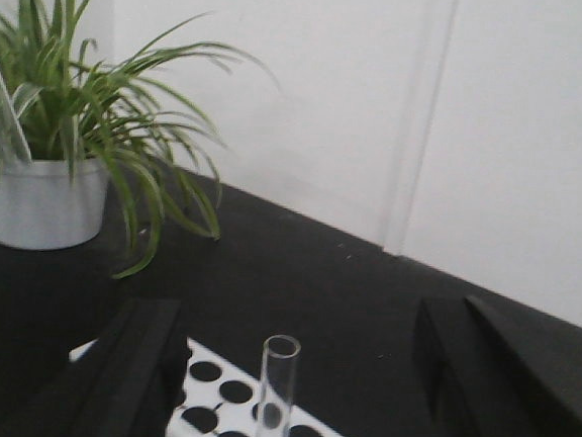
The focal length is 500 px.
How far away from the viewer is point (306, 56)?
0.841m

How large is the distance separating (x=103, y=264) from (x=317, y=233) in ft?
1.149

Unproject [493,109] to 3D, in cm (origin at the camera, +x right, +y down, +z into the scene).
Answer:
(28.3, -15.2, 69.2)

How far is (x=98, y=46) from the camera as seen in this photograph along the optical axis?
3.599 ft

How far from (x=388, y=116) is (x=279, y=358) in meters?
0.597

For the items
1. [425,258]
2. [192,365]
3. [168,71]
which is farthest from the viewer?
[168,71]

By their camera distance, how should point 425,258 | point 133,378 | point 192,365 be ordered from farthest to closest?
point 425,258
point 192,365
point 133,378

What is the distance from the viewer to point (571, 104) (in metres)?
0.637

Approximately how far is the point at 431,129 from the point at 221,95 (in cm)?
42.6

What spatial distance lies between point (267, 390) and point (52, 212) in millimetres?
483

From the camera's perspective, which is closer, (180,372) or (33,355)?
(180,372)

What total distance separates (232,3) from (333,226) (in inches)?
17.49

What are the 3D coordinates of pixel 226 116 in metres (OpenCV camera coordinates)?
(-0.126, -0.200, 0.977)

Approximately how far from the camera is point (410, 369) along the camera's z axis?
554 mm

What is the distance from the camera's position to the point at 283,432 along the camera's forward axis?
11.09 inches

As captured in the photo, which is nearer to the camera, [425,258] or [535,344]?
[535,344]

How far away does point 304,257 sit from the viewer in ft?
2.500

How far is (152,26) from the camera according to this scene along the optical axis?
1.039m

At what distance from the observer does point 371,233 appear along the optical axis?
2.804 feet

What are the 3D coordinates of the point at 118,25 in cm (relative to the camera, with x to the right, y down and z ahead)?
(-37.8, -42.4, 110.0)

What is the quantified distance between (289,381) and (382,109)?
0.600 m

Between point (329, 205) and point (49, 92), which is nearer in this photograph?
point (49, 92)

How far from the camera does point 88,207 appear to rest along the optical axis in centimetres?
67.5
